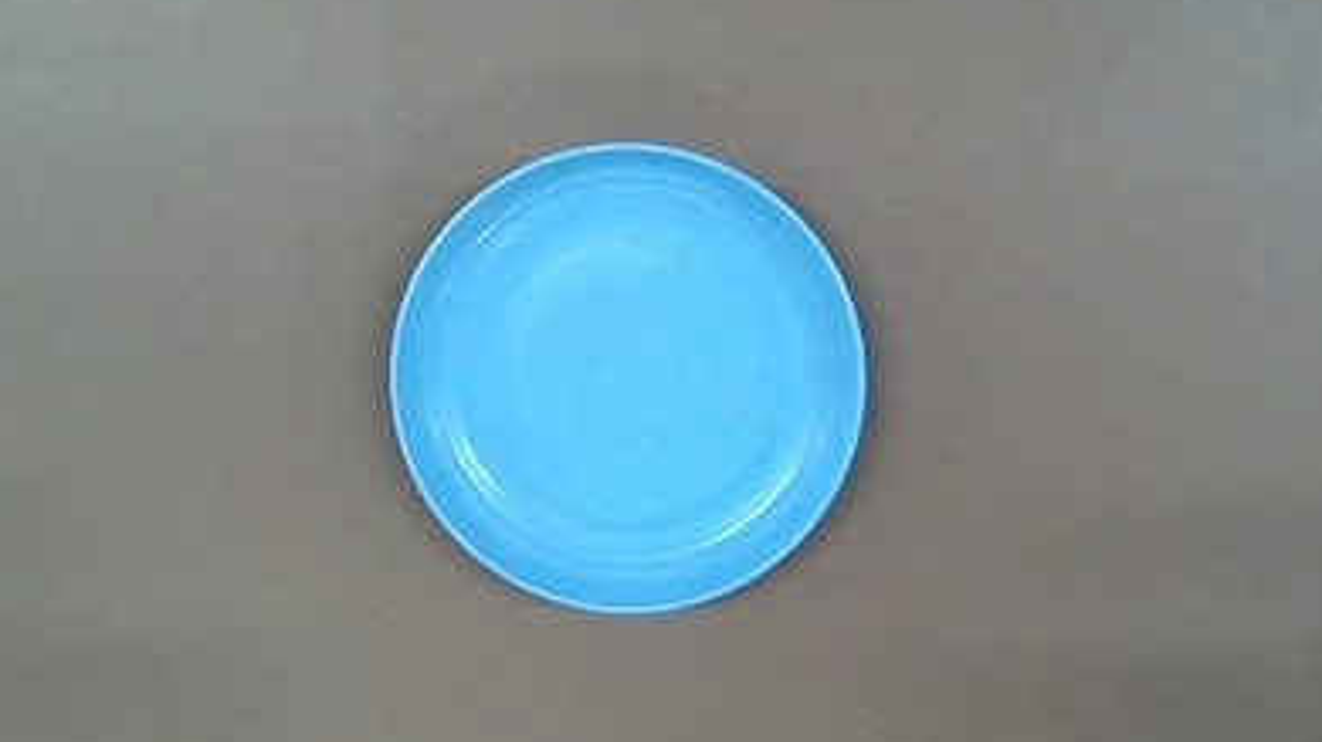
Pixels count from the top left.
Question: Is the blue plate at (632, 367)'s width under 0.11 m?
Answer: nope

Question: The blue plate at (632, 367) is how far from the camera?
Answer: 22 in

